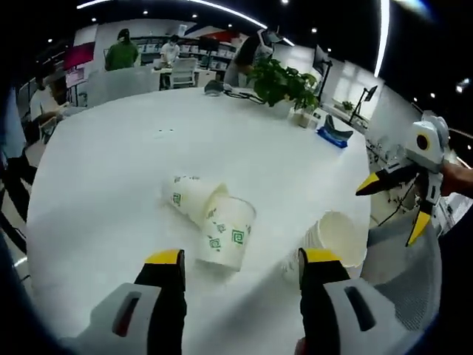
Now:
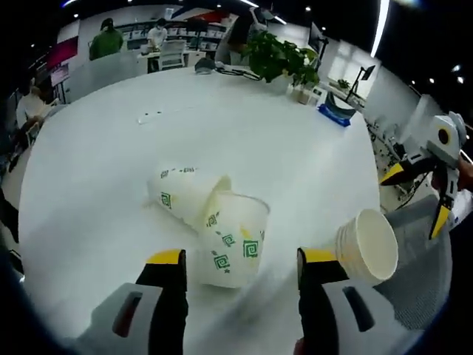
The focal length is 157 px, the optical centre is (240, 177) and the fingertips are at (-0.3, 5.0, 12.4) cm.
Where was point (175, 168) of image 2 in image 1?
[186, 176]
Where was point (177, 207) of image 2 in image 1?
[185, 205]
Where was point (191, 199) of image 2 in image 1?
[196, 199]
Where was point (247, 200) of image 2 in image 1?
[238, 201]
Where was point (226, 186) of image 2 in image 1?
[223, 191]
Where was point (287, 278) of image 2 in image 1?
[272, 276]
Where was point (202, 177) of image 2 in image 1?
[205, 183]
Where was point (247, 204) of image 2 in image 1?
[237, 205]
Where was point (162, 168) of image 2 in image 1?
[175, 175]
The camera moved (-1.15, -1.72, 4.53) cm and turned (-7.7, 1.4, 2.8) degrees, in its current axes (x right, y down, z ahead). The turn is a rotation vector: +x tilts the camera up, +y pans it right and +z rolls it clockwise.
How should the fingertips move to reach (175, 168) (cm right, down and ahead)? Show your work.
Same point in image 1: (186, 176)
Lens distortion: too large to triangulate
Depth by eye: about 17.0 cm
Right of the camera: about -7.5 cm
Down from the camera: about -1.0 cm
Offset = (right, down, depth) - fingertips = (-7.5, -1.0, 17.0) - (-0.3, 5.0, 12.4) = (-7.2, -6.0, 4.6) cm
Between the fingers? no
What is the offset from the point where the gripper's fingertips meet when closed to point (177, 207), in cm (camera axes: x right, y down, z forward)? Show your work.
Same point in image 1: (185, 205)
Lens distortion: small
With the camera's turn undone = (185, 205) rotated by (7.7, -1.4, -2.8) degrees = (182, 186)
Parallax in y = 186 - 207 = -21 px
Pixels from centre = 186 - 177 = 9 px
Depth = (focal length * move down - pixels from centre * move ahead) / parallax = (157 * (-1.72) - 9 * 4.53) / (-21) = (-270.04 - 40.77) / (-21) = -310.81 / (-21) = 14.8 cm
Right of the camera: about -6.3 cm
Down from the camera: about 3.0 cm
Offset = (right, down, depth) - fingertips = (-6.3, 3.0, 14.8) - (-0.3, 5.0, 12.4) = (-6.0, -2.0, 2.4) cm
Between the fingers? no
